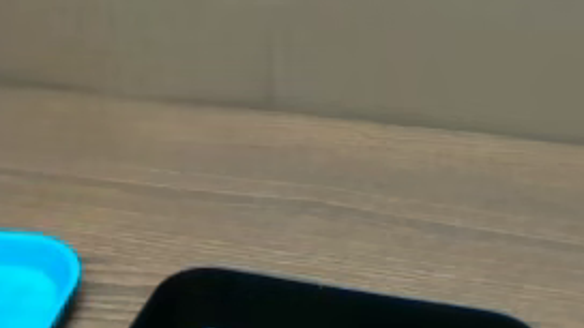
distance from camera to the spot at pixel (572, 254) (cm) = 45.3
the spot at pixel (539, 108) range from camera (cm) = 59.4
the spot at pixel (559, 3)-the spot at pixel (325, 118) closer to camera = spot at pixel (559, 3)
